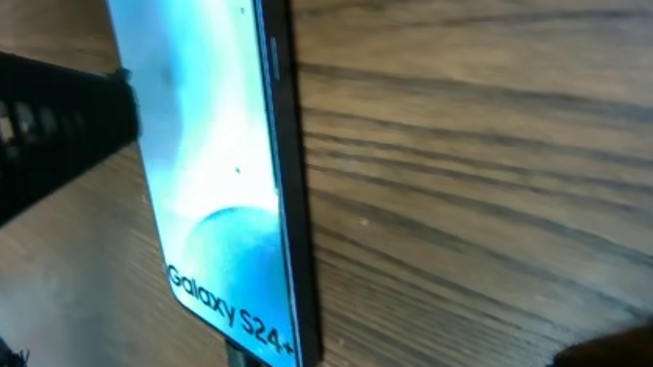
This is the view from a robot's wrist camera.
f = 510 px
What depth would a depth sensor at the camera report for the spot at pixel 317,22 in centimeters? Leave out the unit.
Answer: 11.0
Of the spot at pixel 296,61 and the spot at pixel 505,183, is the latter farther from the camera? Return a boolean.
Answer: false
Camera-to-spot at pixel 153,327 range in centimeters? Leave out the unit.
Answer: 23.8
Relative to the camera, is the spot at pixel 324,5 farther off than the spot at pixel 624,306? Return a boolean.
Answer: true
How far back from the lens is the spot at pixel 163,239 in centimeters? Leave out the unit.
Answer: 17.6
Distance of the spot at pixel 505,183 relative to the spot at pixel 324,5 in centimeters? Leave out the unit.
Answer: 5.2
